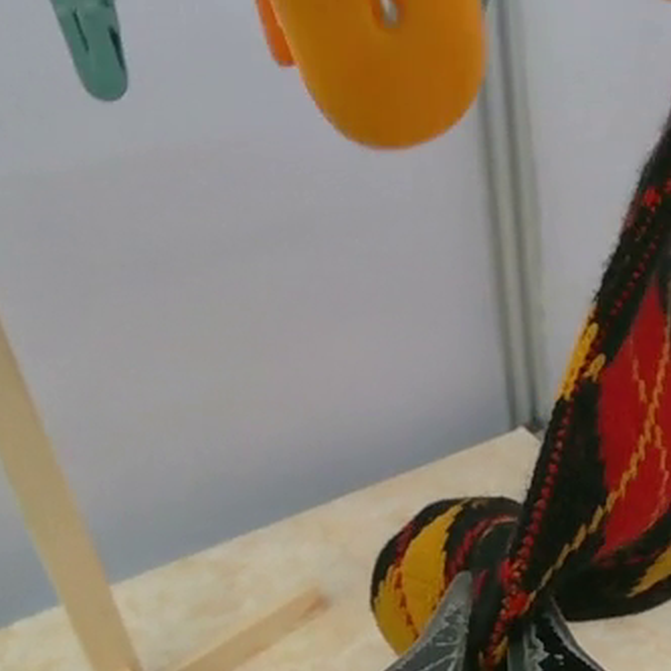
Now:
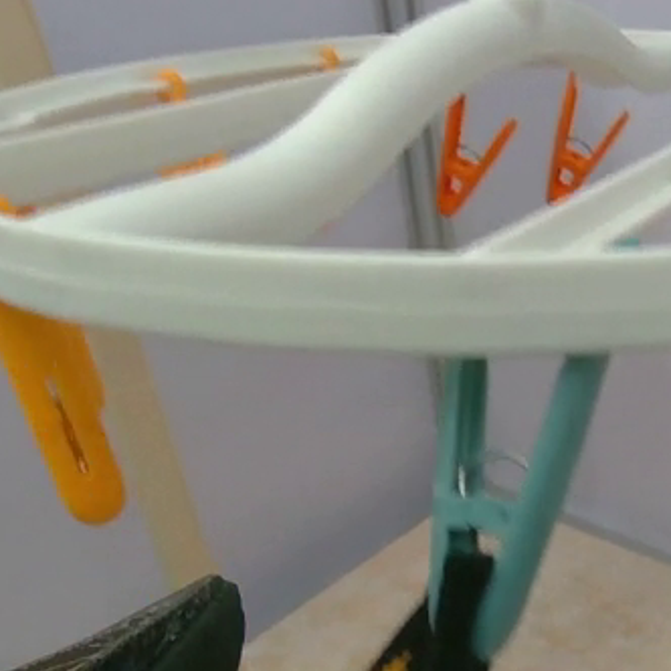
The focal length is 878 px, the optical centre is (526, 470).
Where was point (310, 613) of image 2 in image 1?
[292, 527]
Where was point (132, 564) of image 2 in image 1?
[107, 436]
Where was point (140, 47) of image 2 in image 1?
out of view
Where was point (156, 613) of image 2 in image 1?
on the gripper
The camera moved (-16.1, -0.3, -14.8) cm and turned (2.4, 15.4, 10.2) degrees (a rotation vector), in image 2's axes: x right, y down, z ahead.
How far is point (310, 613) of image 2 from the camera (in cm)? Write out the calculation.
In image 1: (292, 527)
Lens distortion: small
With the camera's turn undone = (292, 527) rotated by (-2.4, -15.4, -10.2) degrees = (32, 641)
Shift in x = 32 − 310 = -278 px
Pixels from centre = 32 − 526 = -494 px
Depth = (focal length × move right − pixels from centre × move ahead) ÷ shift = (878 × (-16.1) − (-494) × (-14.8)) ÷ (-278) = (-14135.8 − 7311.2) ÷ (-278) = -21447 ÷ (-278) = 77.1 cm
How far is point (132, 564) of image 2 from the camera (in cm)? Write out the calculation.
In image 1: (107, 436)
Lens distortion: small
With the camera's turn undone = (107, 436) rotated by (-2.4, -15.4, -10.2) degrees = (-230, 583)
Shift in x = -230 − 132 = -362 px
Pixels from centre = -230 − 526 = -756 px
Depth = (focal length × move right − pixels from centre × move ahead) ÷ shift = (878 × (-16.1) − (-756) × (-14.8)) ÷ (-362) = (-14135.8 − 11188.8) ÷ (-362) = -25324.6 ÷ (-362) = 70.0 cm
